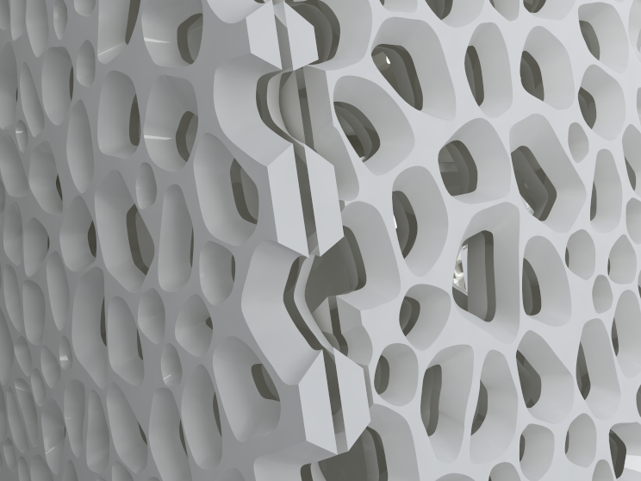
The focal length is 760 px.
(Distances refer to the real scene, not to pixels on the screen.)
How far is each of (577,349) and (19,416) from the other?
1.48 m

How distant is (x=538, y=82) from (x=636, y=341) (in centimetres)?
60

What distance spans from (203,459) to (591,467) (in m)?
0.73

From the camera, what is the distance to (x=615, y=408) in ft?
4.94

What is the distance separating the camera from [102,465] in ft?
5.33

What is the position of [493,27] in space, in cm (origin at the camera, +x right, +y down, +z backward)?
(32, -39, -142)

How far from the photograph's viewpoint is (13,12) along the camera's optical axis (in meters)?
1.77

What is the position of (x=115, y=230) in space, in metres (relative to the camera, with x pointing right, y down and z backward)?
(-0.41, -0.02, -1.51)

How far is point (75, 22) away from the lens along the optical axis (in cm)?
150

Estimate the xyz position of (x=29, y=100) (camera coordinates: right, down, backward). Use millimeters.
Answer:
(-670, -322, -1776)

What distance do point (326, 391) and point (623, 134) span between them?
3.36 ft

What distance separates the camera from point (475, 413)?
4.47ft

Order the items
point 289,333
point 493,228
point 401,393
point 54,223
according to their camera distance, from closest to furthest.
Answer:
point 289,333, point 401,393, point 493,228, point 54,223

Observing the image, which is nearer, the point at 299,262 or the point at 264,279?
the point at 264,279

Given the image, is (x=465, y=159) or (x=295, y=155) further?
(x=465, y=159)

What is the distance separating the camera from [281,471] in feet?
3.71

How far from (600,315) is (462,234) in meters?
0.42

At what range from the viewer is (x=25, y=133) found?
1826 mm

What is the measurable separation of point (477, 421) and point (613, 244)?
511 mm

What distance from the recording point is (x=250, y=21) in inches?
41.9

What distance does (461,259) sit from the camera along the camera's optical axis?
5.28 metres

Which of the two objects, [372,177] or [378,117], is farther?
[378,117]

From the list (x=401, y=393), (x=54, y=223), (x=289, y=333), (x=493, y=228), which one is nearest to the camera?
(x=289, y=333)
